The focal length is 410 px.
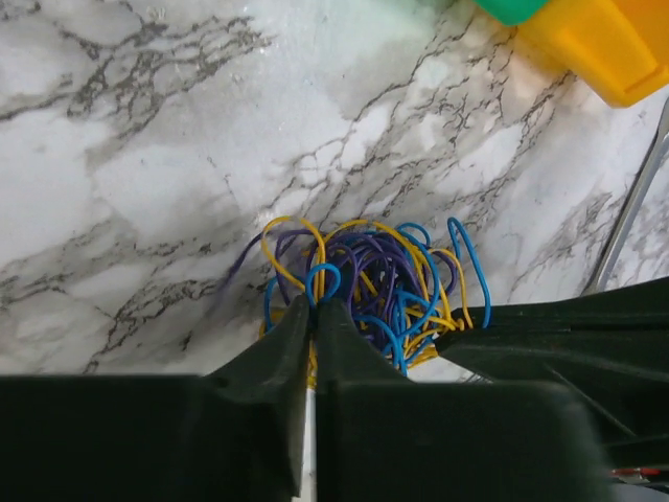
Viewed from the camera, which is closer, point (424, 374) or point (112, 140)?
point (112, 140)

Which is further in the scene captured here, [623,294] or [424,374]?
[424,374]

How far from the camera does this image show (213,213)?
0.148 m

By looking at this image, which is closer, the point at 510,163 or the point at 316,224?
the point at 316,224

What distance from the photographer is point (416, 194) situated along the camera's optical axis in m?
0.203

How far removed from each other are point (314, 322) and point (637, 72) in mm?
229

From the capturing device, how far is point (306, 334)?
10.2 cm

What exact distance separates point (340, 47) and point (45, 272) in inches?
5.12

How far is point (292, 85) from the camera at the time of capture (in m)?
0.152

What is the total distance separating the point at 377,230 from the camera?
179mm

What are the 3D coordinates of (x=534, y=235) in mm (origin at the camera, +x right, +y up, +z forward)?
(133, 14, 275)

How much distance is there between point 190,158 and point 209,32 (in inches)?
1.61

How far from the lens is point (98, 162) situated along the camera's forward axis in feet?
0.405

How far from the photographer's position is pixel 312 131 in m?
0.162

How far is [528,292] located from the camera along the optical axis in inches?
11.36

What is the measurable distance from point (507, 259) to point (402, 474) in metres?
0.258

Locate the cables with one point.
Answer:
[371, 280]

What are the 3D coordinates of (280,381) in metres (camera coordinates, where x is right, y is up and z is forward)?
(-0.010, -0.022, 0.073)
